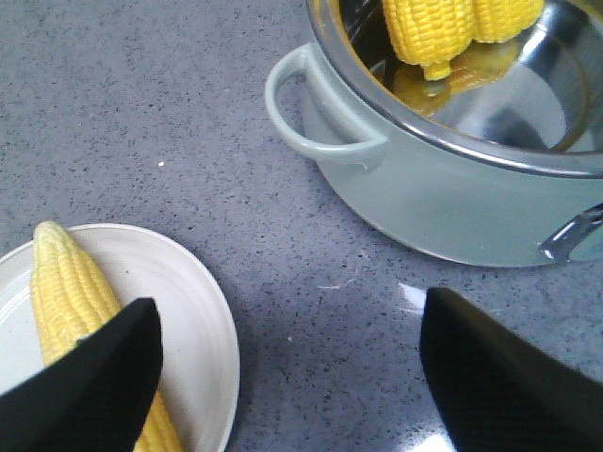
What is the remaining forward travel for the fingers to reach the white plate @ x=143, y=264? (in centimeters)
18.5
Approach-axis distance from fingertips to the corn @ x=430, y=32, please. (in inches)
7.6
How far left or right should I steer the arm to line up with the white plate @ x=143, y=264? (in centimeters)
9.8 to the left
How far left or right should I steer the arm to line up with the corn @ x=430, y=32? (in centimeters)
8.5 to the right
